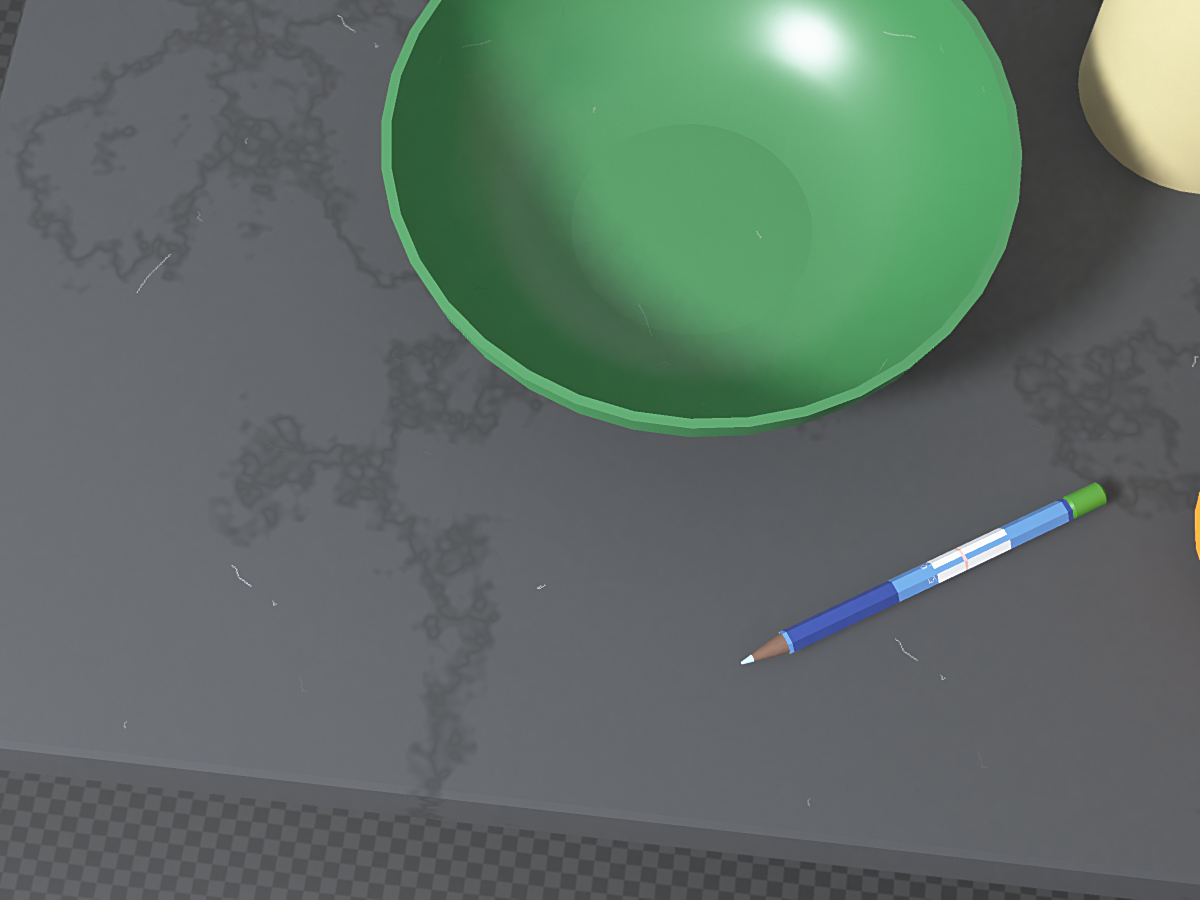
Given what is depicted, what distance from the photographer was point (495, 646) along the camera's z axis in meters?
0.65

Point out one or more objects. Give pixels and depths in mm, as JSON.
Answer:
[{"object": "pencil", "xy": [932, 572], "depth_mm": 658}]

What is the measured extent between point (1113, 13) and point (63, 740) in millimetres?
393

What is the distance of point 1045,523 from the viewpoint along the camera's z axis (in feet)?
2.18

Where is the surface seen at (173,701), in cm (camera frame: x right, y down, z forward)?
(-12.6, 7.4, 64.5)

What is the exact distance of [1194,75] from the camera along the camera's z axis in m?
0.67

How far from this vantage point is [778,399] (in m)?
0.66

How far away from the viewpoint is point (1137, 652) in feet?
2.15

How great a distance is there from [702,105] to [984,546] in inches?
6.99

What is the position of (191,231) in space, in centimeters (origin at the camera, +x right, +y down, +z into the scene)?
(-13.3, -7.1, 70.9)

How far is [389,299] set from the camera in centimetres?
70.0

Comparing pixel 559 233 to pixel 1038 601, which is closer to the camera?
pixel 1038 601

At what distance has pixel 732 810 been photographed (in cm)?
63.4

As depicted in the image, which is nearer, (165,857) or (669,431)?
(669,431)

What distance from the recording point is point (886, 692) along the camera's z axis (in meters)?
0.65

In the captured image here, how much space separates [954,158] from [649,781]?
218mm

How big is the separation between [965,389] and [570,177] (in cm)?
14.5

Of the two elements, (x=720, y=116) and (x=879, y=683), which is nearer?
(x=879, y=683)
